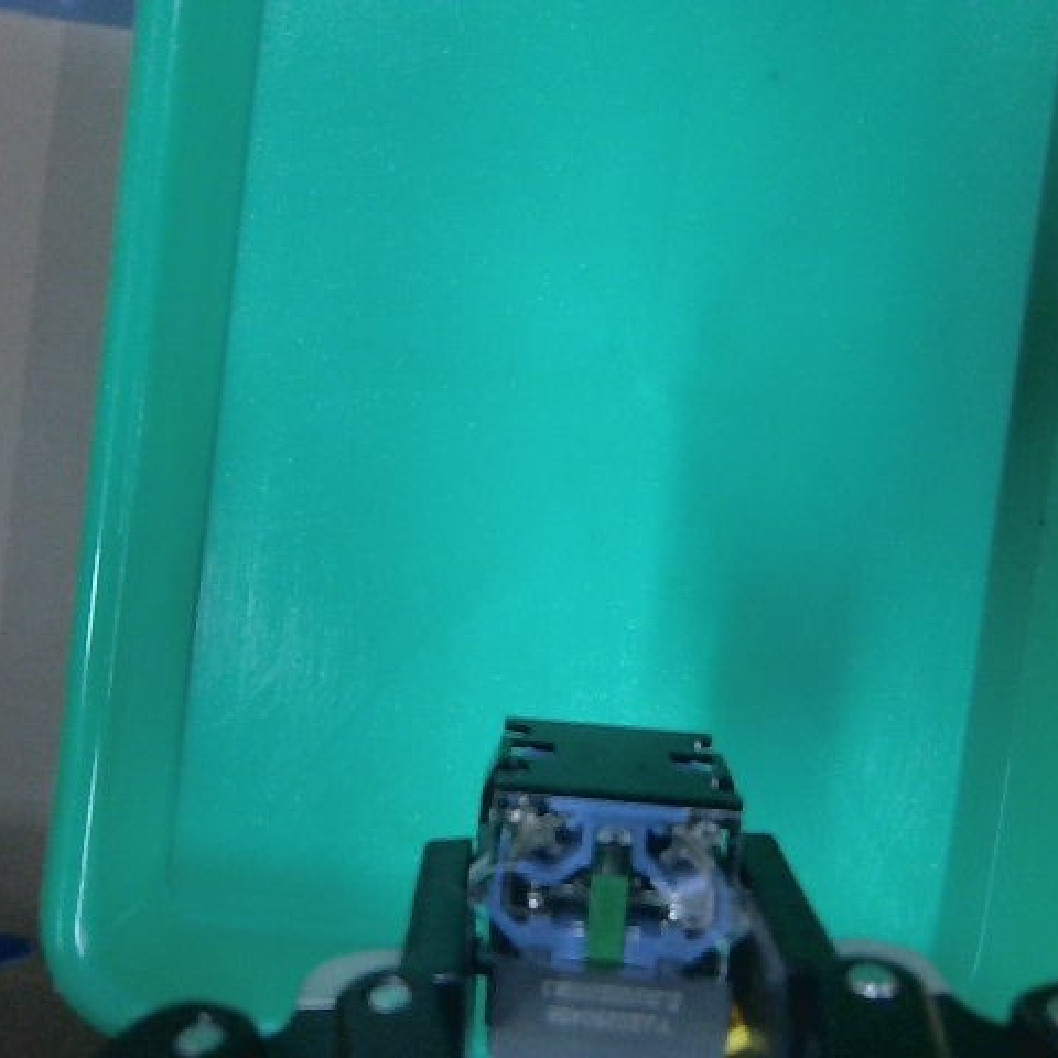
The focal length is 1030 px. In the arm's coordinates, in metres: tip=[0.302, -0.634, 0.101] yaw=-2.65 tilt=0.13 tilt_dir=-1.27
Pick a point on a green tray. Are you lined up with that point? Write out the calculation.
Green tray: pixel (717, 369)
Going straight down, the gripper lands at: (597, 898)
Error right in the image ≈ 0.041 m
Error up in the image ≈ 0.098 m
Image right, in the arm's axes = (cos(yaw), sin(yaw)) = (cos(-2.65), sin(-2.65)) = (-0.882, -0.472)
Image up, in the arm's axes = (-sin(yaw), cos(yaw)) = (0.472, -0.882)
Move = error right × image right + error up × image up = 0.041 × (-0.882, -0.472) + 0.098 × (0.472, -0.882) = (0.010, -0.106) m
Target = tip + move = (0.302, -0.634) + (0.010, -0.106) = (0.312, -0.740) m
Length of the move = √(0.010² + (-0.106)²) = 0.106 m
Lined up (within 0.02 m)? 0.106 ≥ 0.02, so no
